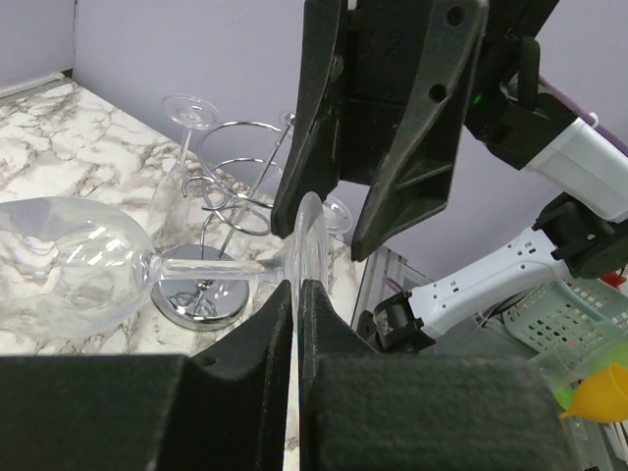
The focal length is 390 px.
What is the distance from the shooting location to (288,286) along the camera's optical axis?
13.4 centimetres

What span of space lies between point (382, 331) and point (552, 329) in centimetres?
49.5

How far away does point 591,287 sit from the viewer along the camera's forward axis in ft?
2.57

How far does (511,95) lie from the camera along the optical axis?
0.27 m

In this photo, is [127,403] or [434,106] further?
[434,106]

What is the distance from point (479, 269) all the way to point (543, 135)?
9.86 inches

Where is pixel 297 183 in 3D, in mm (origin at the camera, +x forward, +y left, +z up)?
(176, 9, 26)

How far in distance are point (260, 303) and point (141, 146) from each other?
39.2cm

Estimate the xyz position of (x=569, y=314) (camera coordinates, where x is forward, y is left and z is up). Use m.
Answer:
(0.790, -0.523, -0.153)

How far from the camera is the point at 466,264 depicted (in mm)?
839

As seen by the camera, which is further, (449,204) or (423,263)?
(423,263)

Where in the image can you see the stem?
(211, 267)

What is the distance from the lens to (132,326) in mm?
495

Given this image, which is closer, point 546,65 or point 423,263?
point 546,65

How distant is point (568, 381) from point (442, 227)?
0.38 m

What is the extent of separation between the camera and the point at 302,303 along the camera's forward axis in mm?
115

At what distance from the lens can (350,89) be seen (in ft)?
0.68

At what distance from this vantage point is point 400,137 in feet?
0.56
